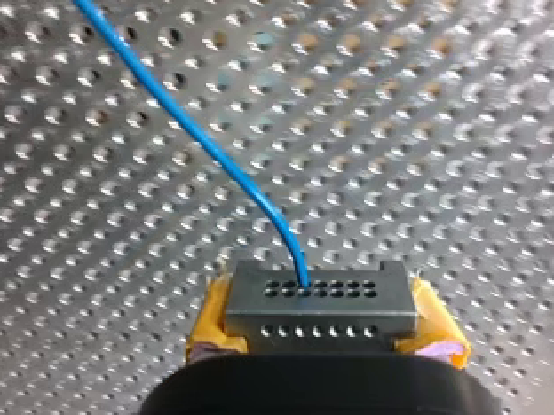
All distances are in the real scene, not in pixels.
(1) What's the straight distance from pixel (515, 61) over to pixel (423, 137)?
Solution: I get 5.4 cm.
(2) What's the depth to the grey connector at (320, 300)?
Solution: It's 11.6 cm away.
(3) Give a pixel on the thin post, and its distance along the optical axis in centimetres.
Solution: I don't see any thin post in this image.
